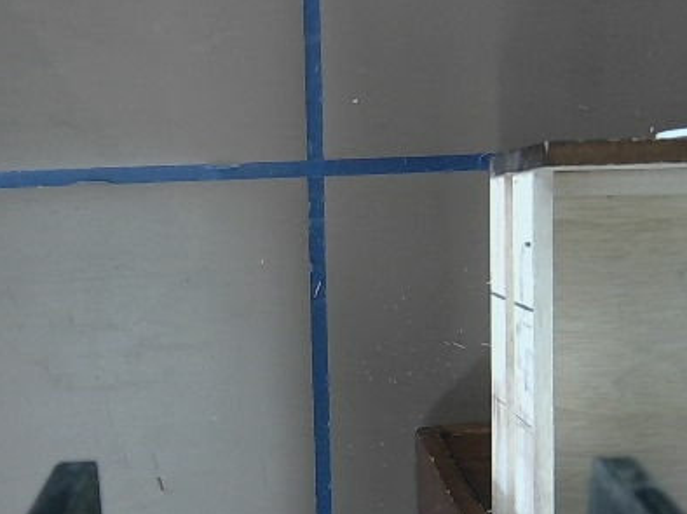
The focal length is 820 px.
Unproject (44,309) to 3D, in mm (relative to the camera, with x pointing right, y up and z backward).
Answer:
(-179, -31, -477)

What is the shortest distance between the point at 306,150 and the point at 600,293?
0.19 m

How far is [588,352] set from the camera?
0.39 meters

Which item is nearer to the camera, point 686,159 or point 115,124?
point 686,159

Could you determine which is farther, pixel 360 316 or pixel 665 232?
pixel 360 316

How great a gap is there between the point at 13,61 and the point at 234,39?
0.13 m

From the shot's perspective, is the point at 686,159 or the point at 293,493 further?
the point at 293,493

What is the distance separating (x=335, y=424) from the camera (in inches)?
19.85

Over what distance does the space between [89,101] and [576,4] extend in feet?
0.94

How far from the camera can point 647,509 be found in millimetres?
123

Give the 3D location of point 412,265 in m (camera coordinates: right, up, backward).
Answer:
(0.041, -0.005, -0.496)

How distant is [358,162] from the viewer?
48.4 centimetres

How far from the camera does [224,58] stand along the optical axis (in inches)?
18.41

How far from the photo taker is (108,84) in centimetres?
46.3

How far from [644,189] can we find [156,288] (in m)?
0.28

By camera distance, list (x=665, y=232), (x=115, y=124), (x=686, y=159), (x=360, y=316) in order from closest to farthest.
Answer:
(x=686, y=159)
(x=665, y=232)
(x=115, y=124)
(x=360, y=316)

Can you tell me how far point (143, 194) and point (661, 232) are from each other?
0.28 meters

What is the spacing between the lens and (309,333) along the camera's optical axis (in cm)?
49.5

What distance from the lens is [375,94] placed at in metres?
0.48

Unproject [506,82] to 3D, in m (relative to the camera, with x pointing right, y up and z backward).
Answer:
(0.095, 0.102, -0.486)

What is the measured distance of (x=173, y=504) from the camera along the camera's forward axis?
50.1cm

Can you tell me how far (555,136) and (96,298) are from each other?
0.29 meters

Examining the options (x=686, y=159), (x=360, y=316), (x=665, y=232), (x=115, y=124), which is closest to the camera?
(x=686, y=159)
